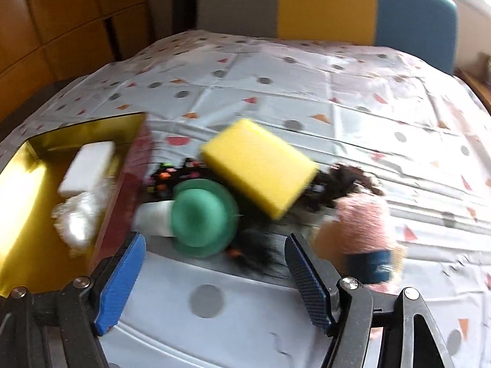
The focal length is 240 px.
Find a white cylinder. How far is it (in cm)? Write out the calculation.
Position in the image: (153, 219)
Edges: (152, 202), (153, 236)
Apparent size = sqrt((153 - 152)^2 + (236 - 202)^2) = 34 px
Physical size ≈ 3.3 cm
Distance = focal length * physical size / apparent size = 240 * 3.3 / 34 = 23.3 cm
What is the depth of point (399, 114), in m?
0.349
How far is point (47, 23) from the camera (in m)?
0.689
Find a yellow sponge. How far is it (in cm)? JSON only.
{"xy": [258, 167], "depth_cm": 21.8}
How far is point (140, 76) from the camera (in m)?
0.548
